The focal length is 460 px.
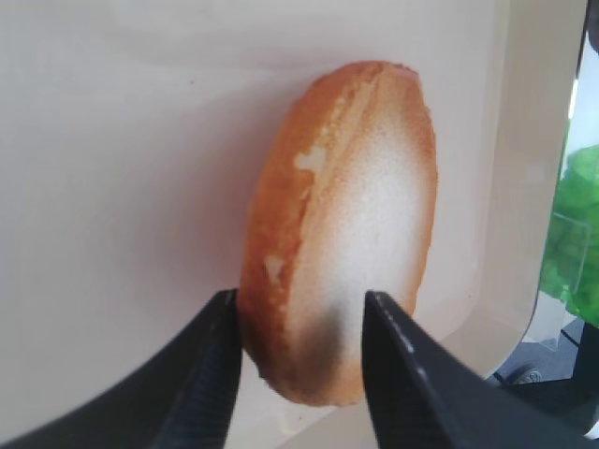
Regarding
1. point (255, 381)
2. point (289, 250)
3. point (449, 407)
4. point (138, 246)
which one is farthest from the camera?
point (255, 381)

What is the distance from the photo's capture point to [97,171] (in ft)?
0.37

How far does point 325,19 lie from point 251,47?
0.02 m

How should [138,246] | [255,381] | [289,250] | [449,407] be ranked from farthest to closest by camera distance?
[255,381]
[138,246]
[289,250]
[449,407]

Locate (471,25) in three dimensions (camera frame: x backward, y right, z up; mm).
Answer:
(-160, 59, 61)

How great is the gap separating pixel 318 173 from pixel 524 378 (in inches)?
15.83

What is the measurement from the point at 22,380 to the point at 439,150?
154 mm

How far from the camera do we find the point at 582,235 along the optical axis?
21.2 cm

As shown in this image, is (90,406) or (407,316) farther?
(407,316)

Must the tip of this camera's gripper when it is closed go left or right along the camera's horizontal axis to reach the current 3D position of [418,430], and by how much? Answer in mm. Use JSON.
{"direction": "right", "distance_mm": 18}

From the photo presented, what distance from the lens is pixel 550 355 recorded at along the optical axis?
0.40 meters

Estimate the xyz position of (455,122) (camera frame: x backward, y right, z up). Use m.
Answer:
(-0.175, 0.059, 0.031)

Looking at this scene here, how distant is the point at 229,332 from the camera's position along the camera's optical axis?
0.10m

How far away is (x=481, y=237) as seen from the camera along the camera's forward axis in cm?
21.6

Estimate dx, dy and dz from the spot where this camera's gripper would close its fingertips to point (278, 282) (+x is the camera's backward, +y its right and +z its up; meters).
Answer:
(0.024, -0.006, 0.011)

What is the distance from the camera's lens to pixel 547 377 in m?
0.42

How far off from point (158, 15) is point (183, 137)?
3.0cm

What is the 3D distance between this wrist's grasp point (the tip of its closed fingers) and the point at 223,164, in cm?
4.6

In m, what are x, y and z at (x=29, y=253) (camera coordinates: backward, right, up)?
(-0.112, -0.066, -0.012)

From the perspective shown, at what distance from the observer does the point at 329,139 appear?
99mm

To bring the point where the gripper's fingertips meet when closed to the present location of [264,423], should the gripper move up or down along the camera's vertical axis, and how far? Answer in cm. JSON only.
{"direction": "down", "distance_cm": 5.9}

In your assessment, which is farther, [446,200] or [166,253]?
[446,200]

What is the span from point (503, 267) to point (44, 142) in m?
0.20

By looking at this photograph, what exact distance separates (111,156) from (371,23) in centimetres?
8.3

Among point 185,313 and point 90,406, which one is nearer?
point 90,406

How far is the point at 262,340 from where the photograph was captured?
0.10m

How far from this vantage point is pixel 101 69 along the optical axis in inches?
4.13
